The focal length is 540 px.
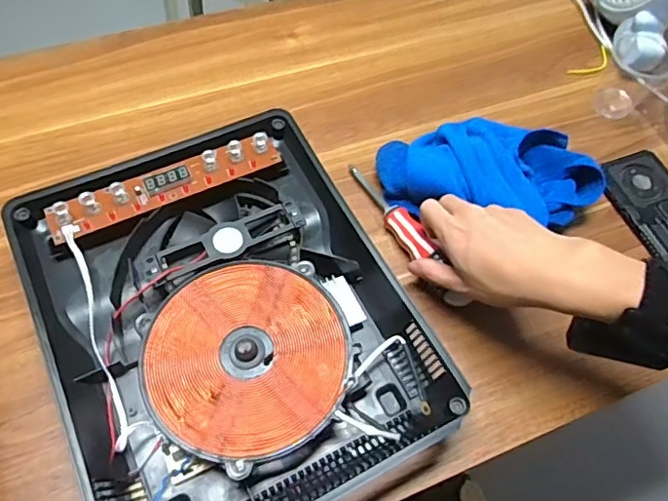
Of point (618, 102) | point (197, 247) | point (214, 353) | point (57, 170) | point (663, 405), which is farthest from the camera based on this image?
point (663, 405)

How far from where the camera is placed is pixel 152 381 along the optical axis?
398mm

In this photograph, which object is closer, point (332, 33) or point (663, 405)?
point (332, 33)

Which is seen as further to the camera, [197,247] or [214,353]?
[197,247]

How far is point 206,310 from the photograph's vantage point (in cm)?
43.0

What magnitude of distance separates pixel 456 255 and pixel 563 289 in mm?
86

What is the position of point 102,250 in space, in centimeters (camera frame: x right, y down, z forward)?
(-20.7, 0.0, 48.3)

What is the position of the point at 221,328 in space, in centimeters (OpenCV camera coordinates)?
(-8.8, 6.1, 42.4)

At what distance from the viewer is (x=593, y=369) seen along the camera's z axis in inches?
18.79

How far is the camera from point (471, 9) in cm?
72.3

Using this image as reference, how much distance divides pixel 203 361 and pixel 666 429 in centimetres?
130.9

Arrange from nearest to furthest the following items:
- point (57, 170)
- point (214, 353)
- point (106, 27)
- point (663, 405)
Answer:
point (214, 353) → point (57, 170) → point (663, 405) → point (106, 27)

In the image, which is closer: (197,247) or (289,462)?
(289,462)

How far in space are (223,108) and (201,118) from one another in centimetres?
2.7

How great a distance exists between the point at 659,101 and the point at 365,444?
53.6 centimetres

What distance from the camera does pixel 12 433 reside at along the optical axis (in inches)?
16.64

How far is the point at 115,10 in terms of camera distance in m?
2.371

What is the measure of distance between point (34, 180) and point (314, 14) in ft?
1.281

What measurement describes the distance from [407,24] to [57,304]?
0.528 m

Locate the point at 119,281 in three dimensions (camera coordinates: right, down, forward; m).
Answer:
(-0.179, 0.026, 0.450)

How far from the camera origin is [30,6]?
89.86 inches

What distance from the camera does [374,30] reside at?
68.6 centimetres

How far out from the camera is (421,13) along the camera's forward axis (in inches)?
28.01
